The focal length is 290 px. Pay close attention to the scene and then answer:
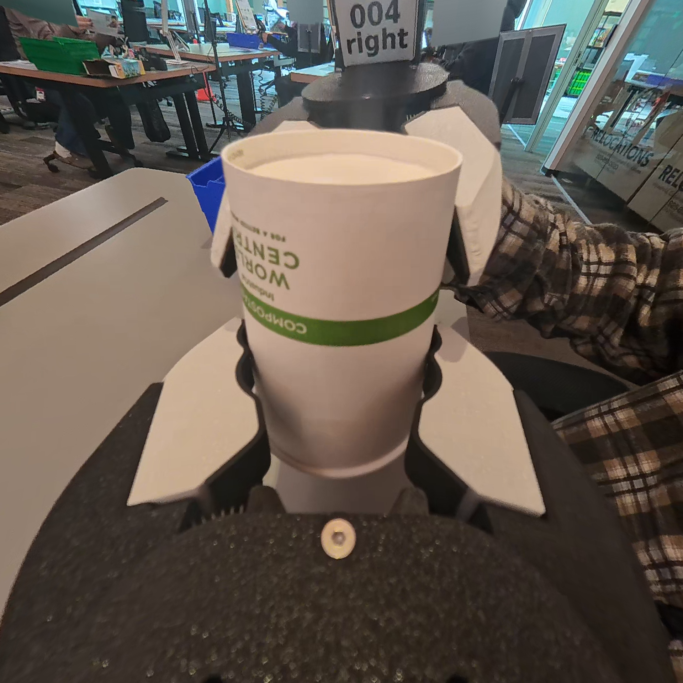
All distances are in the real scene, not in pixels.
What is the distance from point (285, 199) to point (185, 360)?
0.064 meters

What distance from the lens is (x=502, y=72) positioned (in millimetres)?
1252

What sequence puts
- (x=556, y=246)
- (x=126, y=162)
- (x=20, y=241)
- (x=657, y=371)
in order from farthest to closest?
(x=126, y=162) → (x=20, y=241) → (x=657, y=371) → (x=556, y=246)

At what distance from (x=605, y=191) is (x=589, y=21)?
202.8 centimetres

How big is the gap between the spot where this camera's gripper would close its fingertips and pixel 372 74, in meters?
0.131

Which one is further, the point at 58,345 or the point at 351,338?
the point at 58,345

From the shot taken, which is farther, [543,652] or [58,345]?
[58,345]

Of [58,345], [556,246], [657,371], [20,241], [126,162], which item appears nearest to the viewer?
[556,246]

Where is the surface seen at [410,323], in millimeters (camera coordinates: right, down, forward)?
(21, -5, 86)

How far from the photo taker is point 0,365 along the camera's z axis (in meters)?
0.295

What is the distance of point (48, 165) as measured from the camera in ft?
7.719

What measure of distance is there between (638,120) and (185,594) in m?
3.946

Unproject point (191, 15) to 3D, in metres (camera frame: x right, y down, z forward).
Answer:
(-1.580, -3.440, 3.020)

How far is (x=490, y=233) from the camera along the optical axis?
0.088 meters

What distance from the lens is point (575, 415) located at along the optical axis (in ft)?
1.021

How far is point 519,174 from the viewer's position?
10.839 feet

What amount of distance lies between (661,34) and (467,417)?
13.704ft

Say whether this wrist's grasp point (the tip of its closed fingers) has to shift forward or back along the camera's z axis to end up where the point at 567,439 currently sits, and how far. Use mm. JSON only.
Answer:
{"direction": "forward", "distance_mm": 159}

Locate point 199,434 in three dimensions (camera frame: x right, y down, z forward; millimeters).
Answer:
(-35, 23, 71)

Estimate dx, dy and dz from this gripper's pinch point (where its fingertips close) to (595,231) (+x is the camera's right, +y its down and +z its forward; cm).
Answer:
(24.1, -9.5, 12.8)

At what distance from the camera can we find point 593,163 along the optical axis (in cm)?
286.0

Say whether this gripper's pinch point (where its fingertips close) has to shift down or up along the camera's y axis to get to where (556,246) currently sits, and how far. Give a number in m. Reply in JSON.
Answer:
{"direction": "up", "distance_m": 0.074}

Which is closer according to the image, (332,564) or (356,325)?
(332,564)

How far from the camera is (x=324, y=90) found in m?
0.145

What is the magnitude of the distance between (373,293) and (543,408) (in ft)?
1.316

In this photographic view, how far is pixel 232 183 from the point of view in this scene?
0.225 feet
